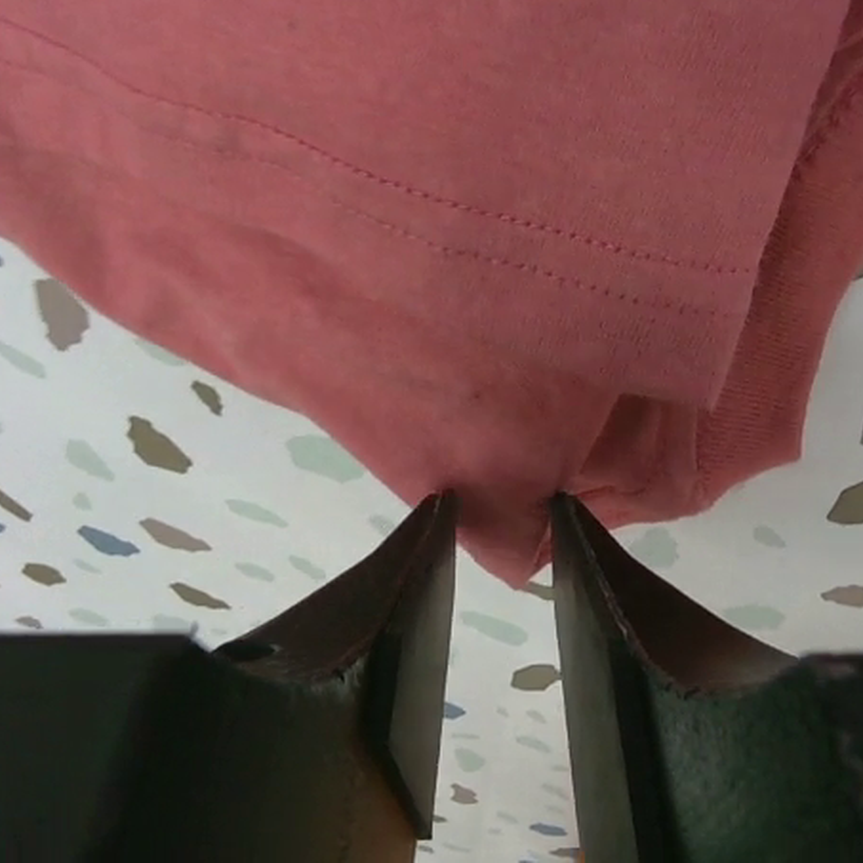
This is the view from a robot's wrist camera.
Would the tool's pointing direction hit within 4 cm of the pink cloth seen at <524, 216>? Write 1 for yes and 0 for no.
0
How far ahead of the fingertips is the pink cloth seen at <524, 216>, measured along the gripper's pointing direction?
Approx. 1.4 cm.
